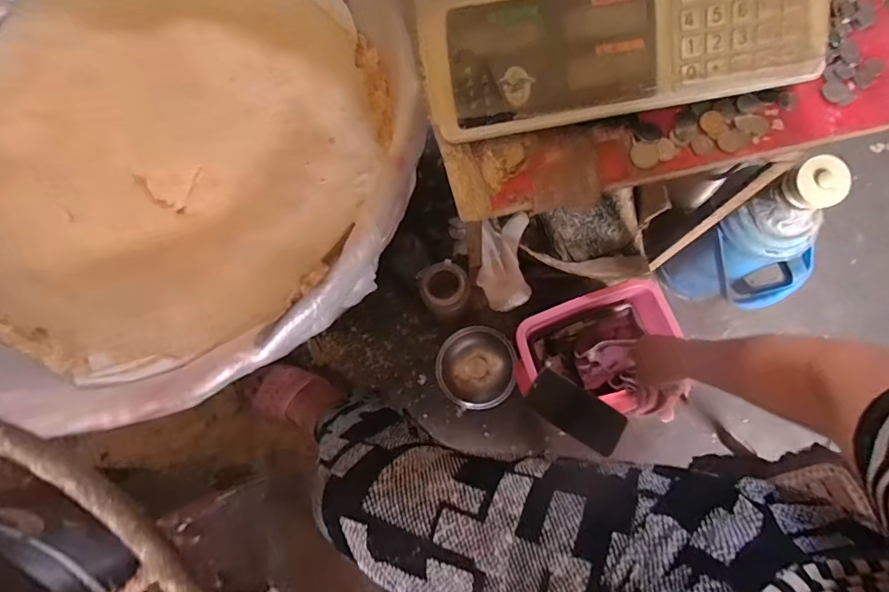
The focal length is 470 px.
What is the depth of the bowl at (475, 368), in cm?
88.3
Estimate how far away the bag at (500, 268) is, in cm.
80.3
